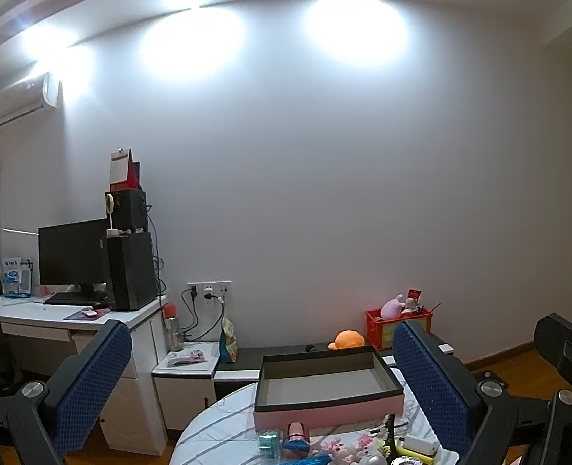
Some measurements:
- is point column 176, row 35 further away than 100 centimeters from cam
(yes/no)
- Yes.
